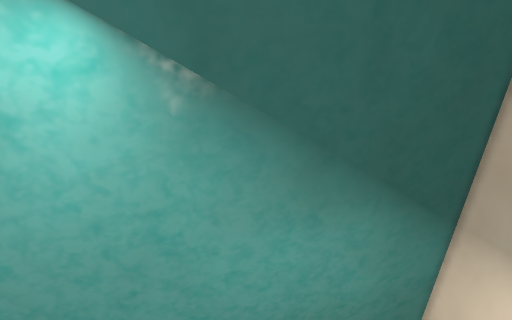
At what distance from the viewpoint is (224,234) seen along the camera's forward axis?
49.38 inches

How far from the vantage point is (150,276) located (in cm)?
126.6

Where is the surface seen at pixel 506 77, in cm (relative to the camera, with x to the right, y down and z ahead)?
(74.1, -24.4, 121.8)

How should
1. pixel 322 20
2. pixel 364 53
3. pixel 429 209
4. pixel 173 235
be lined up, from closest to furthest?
pixel 322 20 → pixel 364 53 → pixel 173 235 → pixel 429 209

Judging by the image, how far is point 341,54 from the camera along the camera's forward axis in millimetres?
1020

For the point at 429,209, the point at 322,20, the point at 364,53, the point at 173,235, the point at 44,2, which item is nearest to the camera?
the point at 44,2

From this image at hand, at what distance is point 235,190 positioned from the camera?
3.835 ft

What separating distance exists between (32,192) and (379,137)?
3.081ft

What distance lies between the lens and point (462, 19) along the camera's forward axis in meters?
1.062

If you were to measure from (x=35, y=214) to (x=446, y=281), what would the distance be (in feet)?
5.036

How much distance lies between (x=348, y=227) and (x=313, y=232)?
0.426ft

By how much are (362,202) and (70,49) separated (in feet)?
3.150

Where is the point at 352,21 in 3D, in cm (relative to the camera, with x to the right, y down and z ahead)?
(22.9, -32.9, 97.8)

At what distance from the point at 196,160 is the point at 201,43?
31.0 centimetres

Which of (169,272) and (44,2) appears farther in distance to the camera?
(169,272)

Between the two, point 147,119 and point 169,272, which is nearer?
point 147,119

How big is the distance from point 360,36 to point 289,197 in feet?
1.649

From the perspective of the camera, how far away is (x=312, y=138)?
114.2 cm

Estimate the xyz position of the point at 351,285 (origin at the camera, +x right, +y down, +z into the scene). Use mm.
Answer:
(372, 489, 1603)

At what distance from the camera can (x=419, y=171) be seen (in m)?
1.343

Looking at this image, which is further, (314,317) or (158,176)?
(314,317)

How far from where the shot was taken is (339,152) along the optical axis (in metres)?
1.199

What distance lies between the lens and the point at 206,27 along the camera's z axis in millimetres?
890
